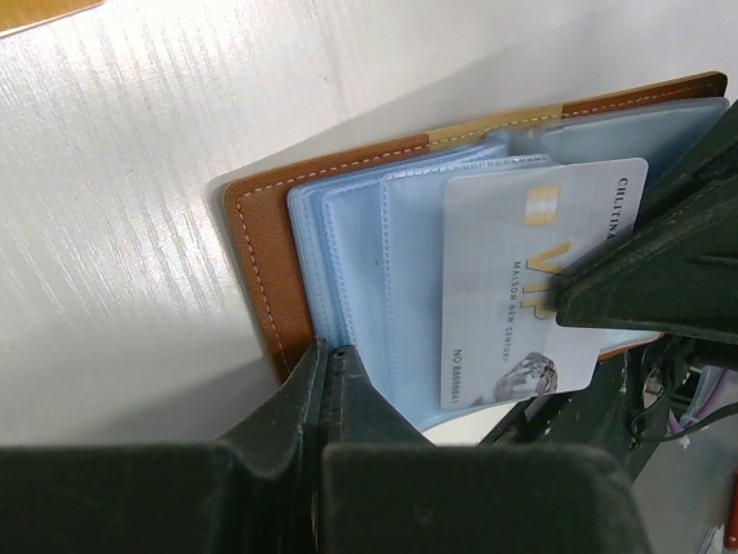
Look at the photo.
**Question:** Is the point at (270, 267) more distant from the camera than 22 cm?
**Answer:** Nope

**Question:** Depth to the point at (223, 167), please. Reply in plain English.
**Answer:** In camera coordinates, the point at (223, 167) has a depth of 12.4 cm.

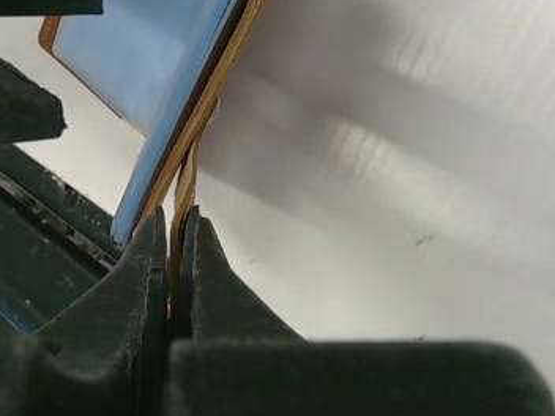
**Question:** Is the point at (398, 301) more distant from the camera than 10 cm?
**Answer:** Yep

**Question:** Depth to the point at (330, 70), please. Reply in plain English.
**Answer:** In camera coordinates, the point at (330, 70) has a depth of 20.9 cm.

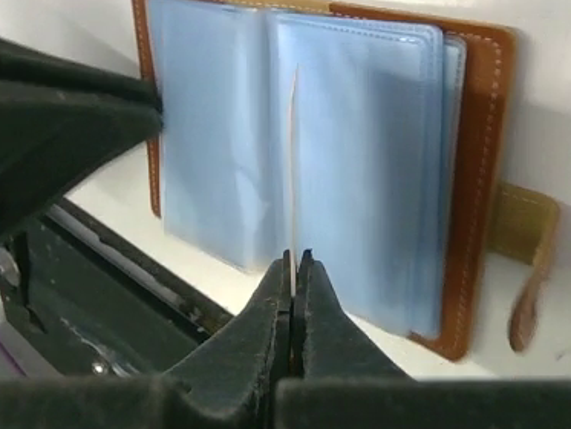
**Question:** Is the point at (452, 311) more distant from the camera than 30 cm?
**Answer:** Nope

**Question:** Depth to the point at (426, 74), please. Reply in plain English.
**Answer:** In camera coordinates, the point at (426, 74) has a depth of 15.3 cm.

